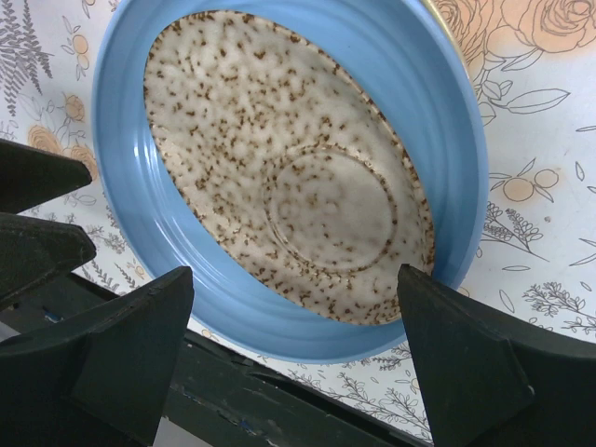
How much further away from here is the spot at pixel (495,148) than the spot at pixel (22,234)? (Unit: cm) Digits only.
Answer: 4.4
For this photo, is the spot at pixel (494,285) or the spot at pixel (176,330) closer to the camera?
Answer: spot at pixel (176,330)
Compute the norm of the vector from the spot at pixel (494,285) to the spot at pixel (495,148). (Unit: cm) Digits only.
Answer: 6.7
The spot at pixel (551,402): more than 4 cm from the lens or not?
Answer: yep
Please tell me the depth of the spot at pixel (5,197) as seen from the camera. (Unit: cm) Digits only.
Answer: 18.5
